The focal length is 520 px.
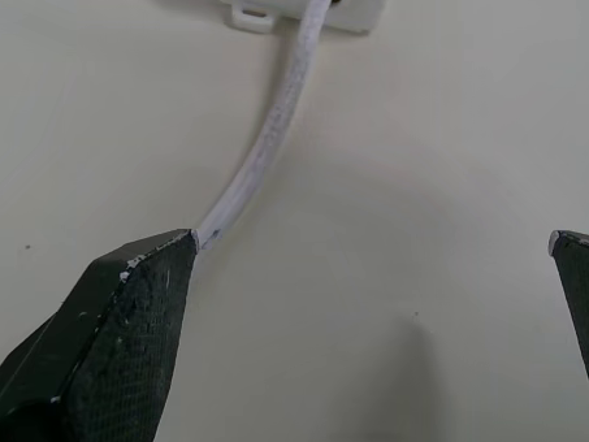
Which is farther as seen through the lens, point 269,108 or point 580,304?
point 269,108

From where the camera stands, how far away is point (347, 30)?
14.7cm

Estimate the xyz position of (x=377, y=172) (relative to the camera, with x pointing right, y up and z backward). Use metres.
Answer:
(0.022, 0.013, -0.134)

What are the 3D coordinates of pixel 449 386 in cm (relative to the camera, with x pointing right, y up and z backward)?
(3.5, -3.7, -11.4)

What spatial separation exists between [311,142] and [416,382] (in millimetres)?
65

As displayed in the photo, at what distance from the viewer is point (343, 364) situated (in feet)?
0.376

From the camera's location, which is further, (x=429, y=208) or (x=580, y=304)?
(x=429, y=208)

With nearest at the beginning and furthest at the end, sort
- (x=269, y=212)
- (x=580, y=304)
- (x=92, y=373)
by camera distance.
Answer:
(x=92, y=373), (x=580, y=304), (x=269, y=212)

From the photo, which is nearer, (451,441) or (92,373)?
(92,373)

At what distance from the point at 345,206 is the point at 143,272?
6.4 cm

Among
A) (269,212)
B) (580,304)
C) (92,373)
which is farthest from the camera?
(269,212)

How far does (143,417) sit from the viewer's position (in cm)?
7.5

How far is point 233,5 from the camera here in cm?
14.2

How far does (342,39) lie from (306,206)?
5.4 cm

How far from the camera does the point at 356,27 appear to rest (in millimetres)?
144

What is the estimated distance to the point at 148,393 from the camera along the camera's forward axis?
0.253 feet

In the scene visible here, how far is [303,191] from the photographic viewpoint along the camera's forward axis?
13.0cm

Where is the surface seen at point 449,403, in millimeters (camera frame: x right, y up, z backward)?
(34, -41, -112)

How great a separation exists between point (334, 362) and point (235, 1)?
0.099 metres

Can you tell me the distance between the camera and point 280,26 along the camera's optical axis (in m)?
0.150

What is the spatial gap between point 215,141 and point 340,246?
41mm

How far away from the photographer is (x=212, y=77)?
14.0cm

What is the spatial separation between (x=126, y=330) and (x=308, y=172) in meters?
0.073
